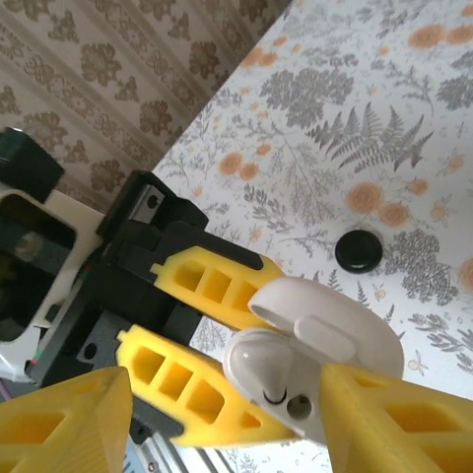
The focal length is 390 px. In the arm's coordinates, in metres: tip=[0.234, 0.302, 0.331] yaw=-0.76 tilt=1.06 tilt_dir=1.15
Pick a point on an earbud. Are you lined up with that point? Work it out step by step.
Earbud: at (260, 360)
Going straight down, the gripper lands at: (261, 392)
Error right in the image ≈ 0.001 m
Error up in the image ≈ 0.009 m
Image right, in the arm's axes = (cos(yaw), sin(yaw)) = (cos(-0.76), sin(-0.76)) = (0.725, -0.689)
Image up, in the arm's axes = (-sin(yaw), cos(yaw)) = (0.689, 0.725)
Move = error right × image right + error up × image up = 0.001 × (0.725, -0.689) + 0.009 × (0.689, 0.725) = (0.007, 0.006) m
New position = tip + move = (0.234, 0.302) + (0.007, 0.006) = (0.241, 0.308) m
Length of the move = √(0.007² + 0.006²) = 0.009 m
Lined up (within 0.02 m)? 0.009 < 0.02, so yes
